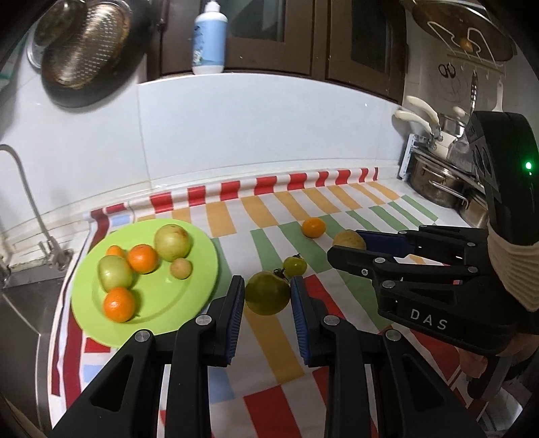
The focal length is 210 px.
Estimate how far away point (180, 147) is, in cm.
33.3
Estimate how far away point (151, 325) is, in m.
0.175
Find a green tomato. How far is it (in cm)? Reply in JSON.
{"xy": [294, 265], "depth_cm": 24.5}
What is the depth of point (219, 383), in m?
0.146
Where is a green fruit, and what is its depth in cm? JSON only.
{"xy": [266, 291], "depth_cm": 11.7}
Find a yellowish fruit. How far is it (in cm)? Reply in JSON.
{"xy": [347, 238], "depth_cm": 15.9}
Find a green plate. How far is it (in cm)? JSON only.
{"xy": [167, 302], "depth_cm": 21.0}
